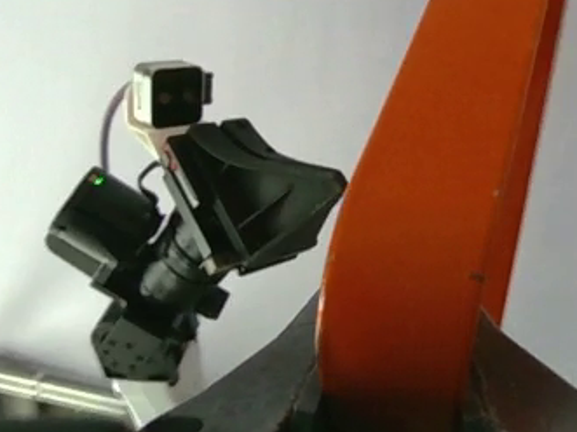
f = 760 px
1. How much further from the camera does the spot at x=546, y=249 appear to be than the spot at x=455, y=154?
Roughly 75.3 centimetres.
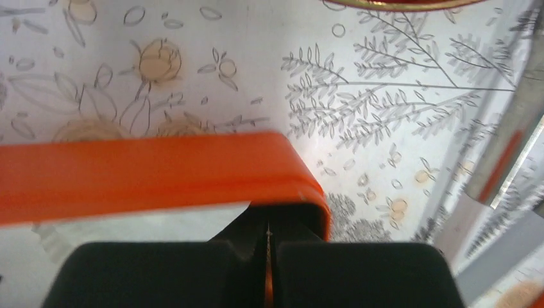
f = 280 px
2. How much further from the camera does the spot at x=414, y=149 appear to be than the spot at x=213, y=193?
Roughly 6.1 centimetres.
